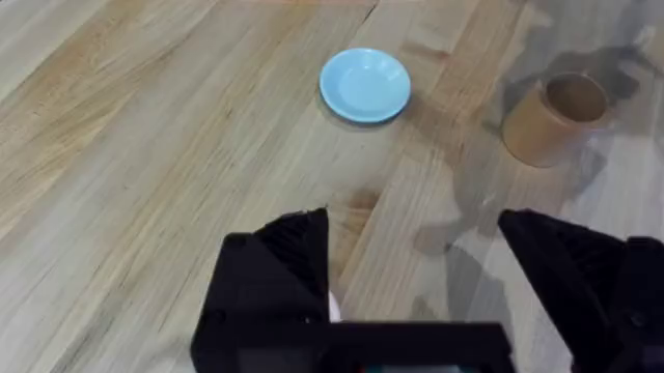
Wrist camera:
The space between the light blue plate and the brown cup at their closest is 8.2 cm.
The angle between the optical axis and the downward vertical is 24°.
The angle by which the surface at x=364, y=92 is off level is 1°.
